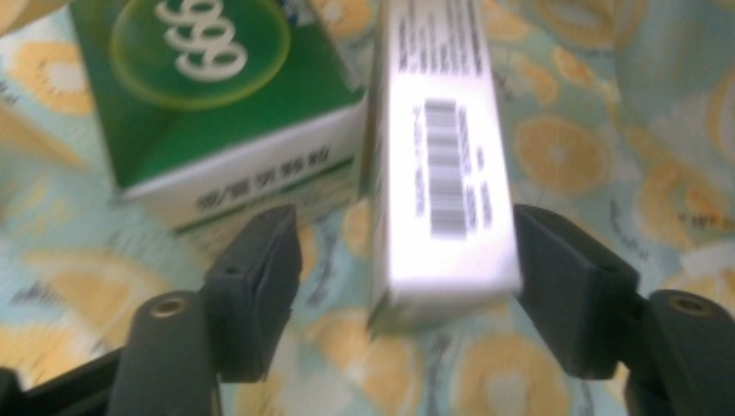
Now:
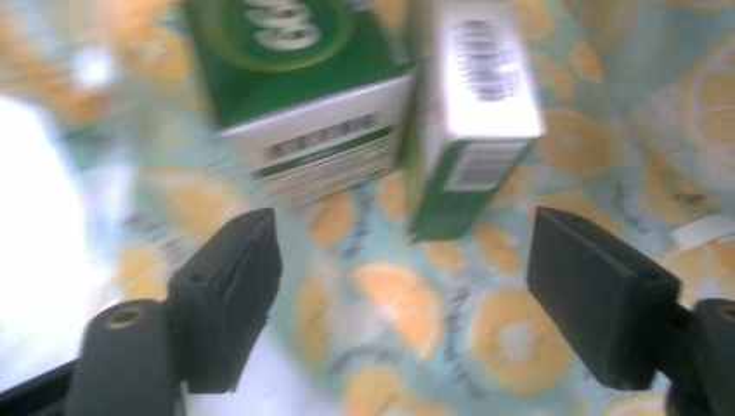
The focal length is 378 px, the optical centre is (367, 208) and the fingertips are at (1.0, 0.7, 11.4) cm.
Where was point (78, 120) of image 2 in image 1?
out of view
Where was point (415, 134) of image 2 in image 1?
[376, 159]
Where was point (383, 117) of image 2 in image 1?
[339, 148]
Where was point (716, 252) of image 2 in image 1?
[729, 282]
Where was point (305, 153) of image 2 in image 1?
[244, 199]
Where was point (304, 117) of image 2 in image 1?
[237, 161]
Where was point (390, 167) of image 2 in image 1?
[356, 196]
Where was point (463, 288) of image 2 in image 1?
[443, 335]
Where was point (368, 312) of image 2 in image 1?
[337, 376]
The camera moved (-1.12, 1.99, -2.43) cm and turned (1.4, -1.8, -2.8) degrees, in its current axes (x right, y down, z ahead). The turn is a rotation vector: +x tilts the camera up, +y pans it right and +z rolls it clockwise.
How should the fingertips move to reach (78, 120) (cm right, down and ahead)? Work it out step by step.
Match in image 1: out of view, so can't triangulate
Estimated depth ≈ 20.4 cm
Right of the camera ≈ -15.8 cm
Down from the camera ≈ -4.8 cm
Offset = (right, down, depth) - fingertips = (-15.8, -4.8, 20.4) - (1.0, 0.7, 11.4) = (-16.8, -5.5, 9.0) cm
Between the fingers? no
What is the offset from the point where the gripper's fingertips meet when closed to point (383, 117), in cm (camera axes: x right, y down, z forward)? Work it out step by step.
Match in image 1: (339, 148)
Lens distortion: small
Without the rotation = (339, 148) rotated by (-1.4, 1.8, 2.8) degrees = (354, 157)
Disparity in y = 157 - 117 = 40 px
Pixels from centre = 157 - 208 = -51 px
Depth = (focal length · move down - pixels from centre · move ahead) / disparity = (378 · 1.99 - (-51) · (-2.43)) / 40 = (752.22 - 123.93) / 40 = 628.29 / 40 = 15.7 cm
Right of the camera = (x - centre x) · depth / focal length = (383 - 367) · 15.7 / 378 = 0.7 cm
Down from the camera = (y - centre y) · depth / focal length = (117 - 208) · 15.7 / 378 = -3.8 cm
Offset = (right, down, depth) - fingertips = (0.7, -3.8, 15.7) - (1.0, 0.7, 11.4) = (-0.3, -4.5, 4.3) cm
Between the fingers? no
